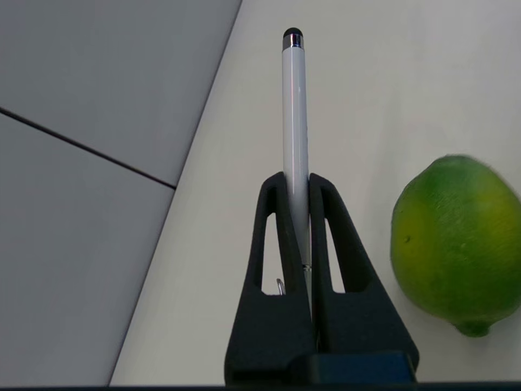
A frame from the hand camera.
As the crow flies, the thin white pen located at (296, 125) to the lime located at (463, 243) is 0.092 meters.
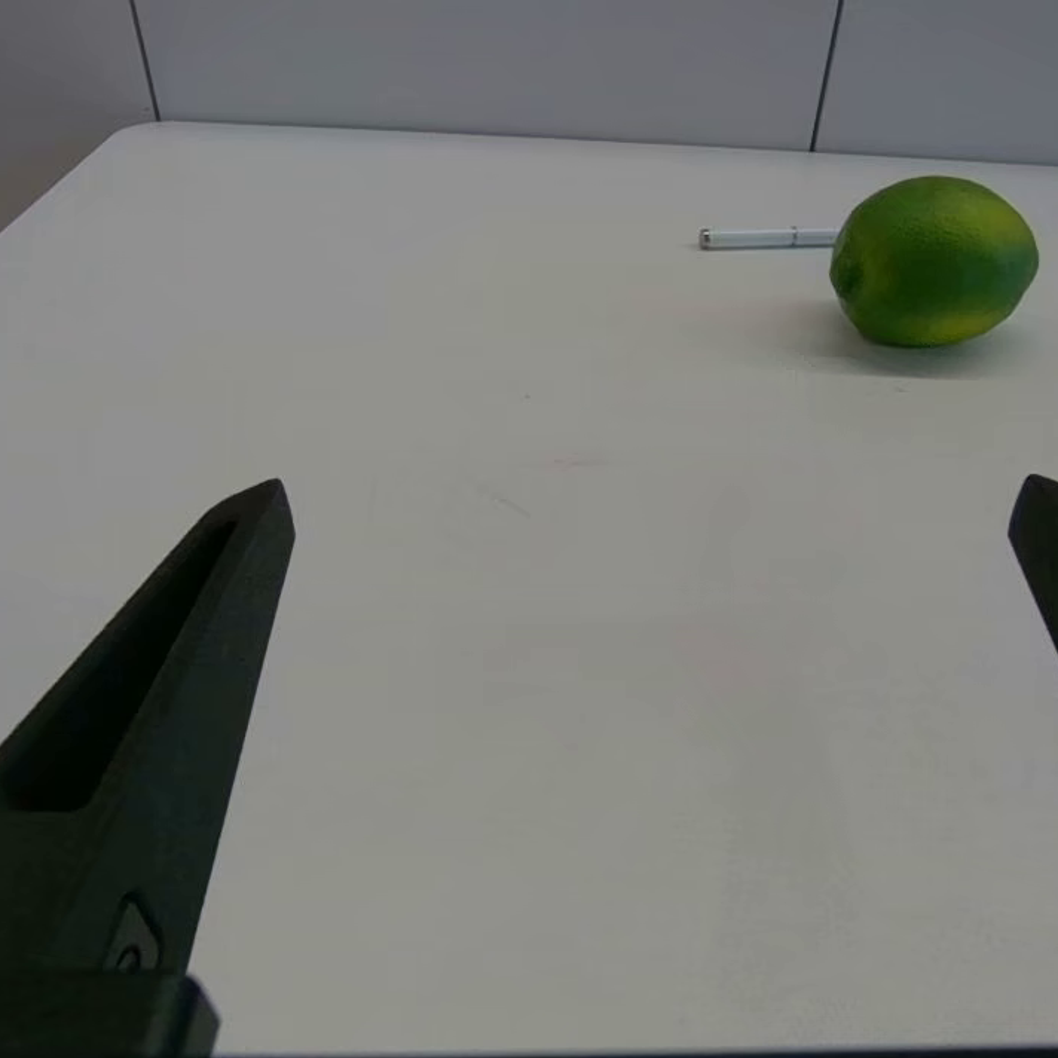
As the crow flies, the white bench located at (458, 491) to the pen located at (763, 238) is 0.247 meters.
